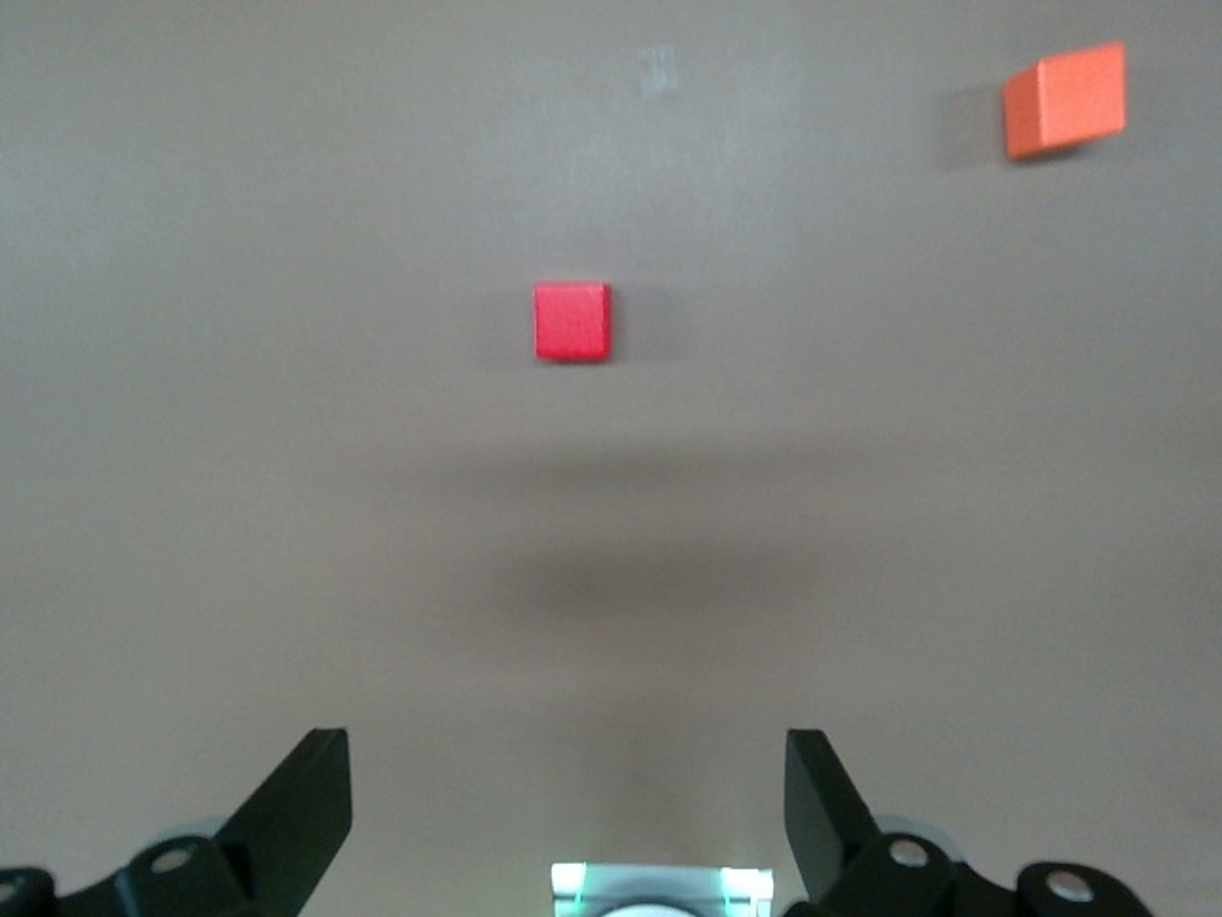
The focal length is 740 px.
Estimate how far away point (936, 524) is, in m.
0.558
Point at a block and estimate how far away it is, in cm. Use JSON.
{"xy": [1066, 100], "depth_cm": 45.2}
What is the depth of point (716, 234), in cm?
51.9
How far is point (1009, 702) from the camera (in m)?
0.589
